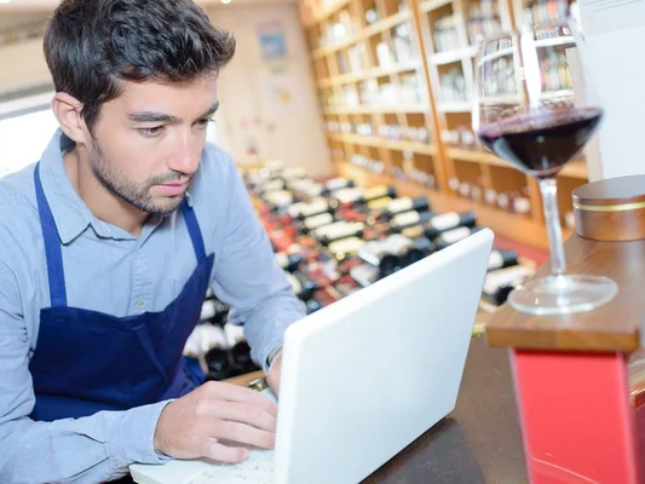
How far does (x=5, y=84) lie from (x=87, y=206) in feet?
25.2

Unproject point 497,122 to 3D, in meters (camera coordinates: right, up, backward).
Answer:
(0.17, 0.11, -0.64)

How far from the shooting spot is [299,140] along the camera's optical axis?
10159mm

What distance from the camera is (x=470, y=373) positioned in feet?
3.85

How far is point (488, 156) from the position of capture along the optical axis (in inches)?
210

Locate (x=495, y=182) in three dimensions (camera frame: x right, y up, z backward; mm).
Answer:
(1410, 489, -5572)

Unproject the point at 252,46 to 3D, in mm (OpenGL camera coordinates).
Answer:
(-998, 2778, -9636)

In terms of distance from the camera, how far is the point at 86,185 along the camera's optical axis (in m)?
1.40

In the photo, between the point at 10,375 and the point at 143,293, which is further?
the point at 143,293

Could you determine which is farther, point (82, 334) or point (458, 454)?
point (82, 334)

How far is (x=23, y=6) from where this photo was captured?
7714 millimetres

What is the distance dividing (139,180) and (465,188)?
5.10 m

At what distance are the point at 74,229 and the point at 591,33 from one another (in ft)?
3.33

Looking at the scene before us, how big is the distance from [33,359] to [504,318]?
3.42 ft

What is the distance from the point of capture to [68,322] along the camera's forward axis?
1.32 meters

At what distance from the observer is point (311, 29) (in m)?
9.87

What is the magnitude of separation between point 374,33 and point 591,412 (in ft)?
23.0

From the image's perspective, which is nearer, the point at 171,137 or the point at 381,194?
the point at 171,137

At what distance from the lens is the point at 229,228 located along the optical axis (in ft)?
5.25

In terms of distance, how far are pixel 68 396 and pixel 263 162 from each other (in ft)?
24.0

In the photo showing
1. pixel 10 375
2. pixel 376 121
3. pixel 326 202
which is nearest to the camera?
pixel 10 375

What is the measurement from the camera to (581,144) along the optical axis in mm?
640

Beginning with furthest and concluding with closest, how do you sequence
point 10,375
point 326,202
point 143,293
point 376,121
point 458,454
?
point 376,121 > point 326,202 > point 143,293 > point 10,375 > point 458,454
